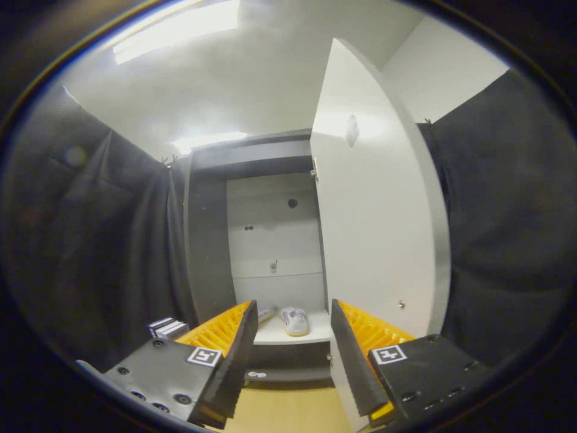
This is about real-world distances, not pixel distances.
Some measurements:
The distance of point (451, 135) from point (296, 350) is about 1.387 m.
The distance of the small striped box seen at (167, 327) from point (228, 243) is about 0.501 m.
The distance of the shoe cabinet seen at (210, 240) from the bottom shelf seen at (318, 332) is about 0.439 m.
The distance of point (267, 285) from point (228, 169) is about 0.488 m.
The distance of point (283, 368) from point (454, 156) is about 1.313 m.
From the viewpoint of this photo, the shoe cabinet seen at (210, 240) is 0.560 m away.
Along the camera's viewing axis, point (228, 169) is 0.547 m out.
The distance from the camera to the small striped box seen at (167, 327) is 0.562 m.
